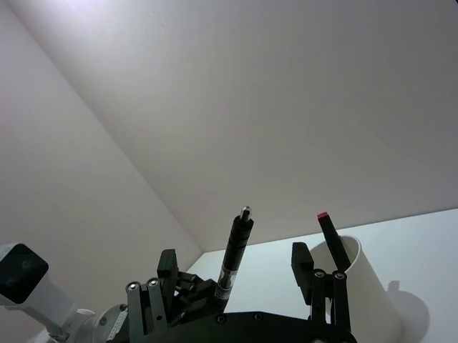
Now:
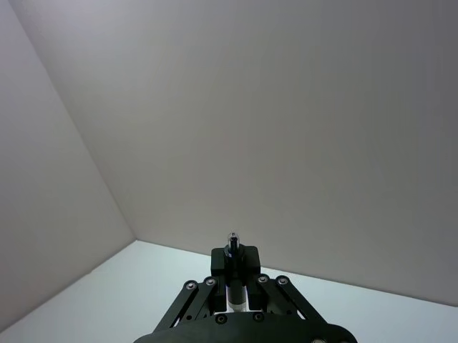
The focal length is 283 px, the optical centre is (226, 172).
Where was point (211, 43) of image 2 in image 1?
[228, 60]
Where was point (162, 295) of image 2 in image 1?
[238, 280]
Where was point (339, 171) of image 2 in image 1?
[353, 122]
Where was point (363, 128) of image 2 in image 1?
[359, 82]
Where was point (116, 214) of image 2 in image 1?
[180, 231]
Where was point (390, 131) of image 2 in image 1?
[379, 77]
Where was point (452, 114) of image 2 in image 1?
[419, 47]
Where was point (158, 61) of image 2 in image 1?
[190, 87]
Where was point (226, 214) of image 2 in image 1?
[274, 196]
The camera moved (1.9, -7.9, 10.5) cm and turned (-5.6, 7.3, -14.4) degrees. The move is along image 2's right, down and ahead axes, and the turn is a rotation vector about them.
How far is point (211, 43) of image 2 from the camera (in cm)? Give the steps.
In image 1: (228, 60)
Lens distortion: small
Without the rotation = (228, 60) rotated by (5.6, -7.3, 14.4) degrees = (224, 26)
Parallax in y = 26 - 43 = -17 px
Pixels from centre = 26 - 172 = -146 px
Depth = (focal length · move down - pixels from centre · move ahead) / parallax = (283 · (-7.9) - (-146) · 10.5) / (-17) = (-2235.7 - (-1533)) / (-17) = -702.7 / (-17) = 41.3 cm
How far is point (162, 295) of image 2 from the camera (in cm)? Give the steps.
In image 1: (238, 280)
Lens distortion: small
Without the rotation = (238, 280) rotated by (5.6, -7.3, 14.4) degrees = (179, 246)
Parallax in y = 246 - 295 = -49 px
Pixels from centre = 246 - 172 = 74 px
Depth = (focal length · move down - pixels from centre · move ahead) / parallax = (283 · (-7.9) - 74 · 10.5) / (-49) = (-2235.7 - 777) / (-49) = -3012.7 / (-49) = 61.5 cm
